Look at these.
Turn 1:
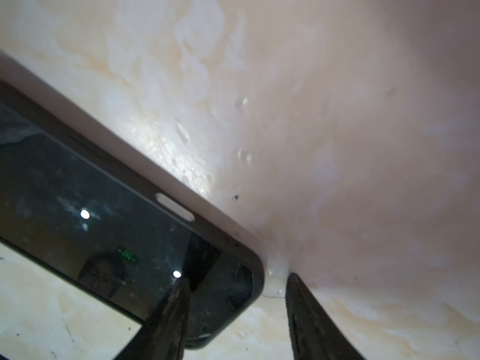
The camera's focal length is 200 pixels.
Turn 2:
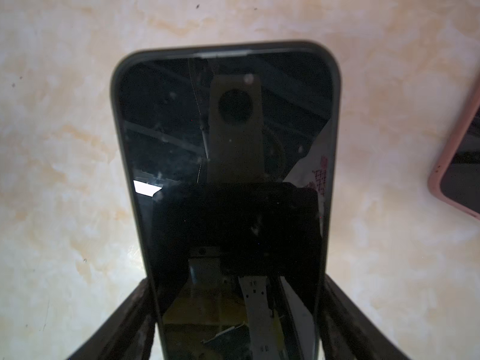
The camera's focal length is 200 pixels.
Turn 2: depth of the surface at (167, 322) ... 8.5 centimetres
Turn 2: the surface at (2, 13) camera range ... 22.9 centimetres
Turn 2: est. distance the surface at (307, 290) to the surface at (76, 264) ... 25.8 centimetres
